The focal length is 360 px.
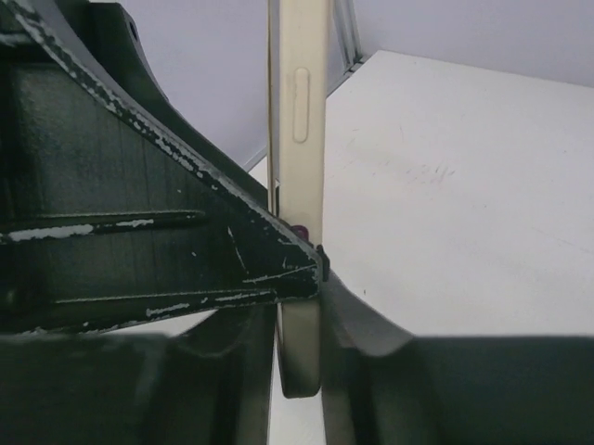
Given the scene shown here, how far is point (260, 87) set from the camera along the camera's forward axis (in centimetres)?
64.9

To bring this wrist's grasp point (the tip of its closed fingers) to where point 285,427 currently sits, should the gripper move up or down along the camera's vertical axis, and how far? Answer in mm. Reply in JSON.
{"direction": "down", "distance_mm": 187}

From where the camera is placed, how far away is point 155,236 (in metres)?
0.09

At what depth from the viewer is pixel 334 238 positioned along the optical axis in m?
0.48

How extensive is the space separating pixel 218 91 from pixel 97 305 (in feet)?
1.87

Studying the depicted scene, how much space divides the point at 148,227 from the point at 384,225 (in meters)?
0.41

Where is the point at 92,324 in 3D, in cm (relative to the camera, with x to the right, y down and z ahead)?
(-4.6, 2.2, 8.1)

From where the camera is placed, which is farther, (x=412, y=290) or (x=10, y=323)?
(x=412, y=290)

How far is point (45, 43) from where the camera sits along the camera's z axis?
0.227ft

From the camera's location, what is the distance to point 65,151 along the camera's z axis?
7.9 centimetres

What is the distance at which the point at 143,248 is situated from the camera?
8.6 cm

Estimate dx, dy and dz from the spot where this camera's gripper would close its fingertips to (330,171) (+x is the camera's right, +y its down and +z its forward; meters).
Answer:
(0.052, -0.103, 0.408)

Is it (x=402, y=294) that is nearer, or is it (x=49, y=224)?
(x=49, y=224)

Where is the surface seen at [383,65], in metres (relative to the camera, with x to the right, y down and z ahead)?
(0.161, -0.305, 0.676)

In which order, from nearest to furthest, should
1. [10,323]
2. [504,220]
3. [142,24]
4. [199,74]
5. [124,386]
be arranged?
[124,386] < [10,323] < [504,220] < [142,24] < [199,74]

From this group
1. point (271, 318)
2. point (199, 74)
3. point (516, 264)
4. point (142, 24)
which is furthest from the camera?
point (199, 74)

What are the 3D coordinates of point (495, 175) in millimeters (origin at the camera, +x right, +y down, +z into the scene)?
(255, -67, 466)

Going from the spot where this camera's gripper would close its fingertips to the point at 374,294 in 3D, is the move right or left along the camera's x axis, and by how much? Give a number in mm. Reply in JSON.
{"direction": "right", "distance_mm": 90}

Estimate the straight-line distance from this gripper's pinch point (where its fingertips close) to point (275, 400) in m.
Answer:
0.29

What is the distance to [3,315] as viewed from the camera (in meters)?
0.08

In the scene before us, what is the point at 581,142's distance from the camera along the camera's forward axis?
45.7 centimetres

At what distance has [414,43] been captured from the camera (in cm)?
64.4

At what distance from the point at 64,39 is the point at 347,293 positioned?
91mm

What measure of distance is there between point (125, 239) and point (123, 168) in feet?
0.06

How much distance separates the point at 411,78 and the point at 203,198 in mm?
639

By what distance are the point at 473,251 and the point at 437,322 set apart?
97 mm

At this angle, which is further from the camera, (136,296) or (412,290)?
(412,290)
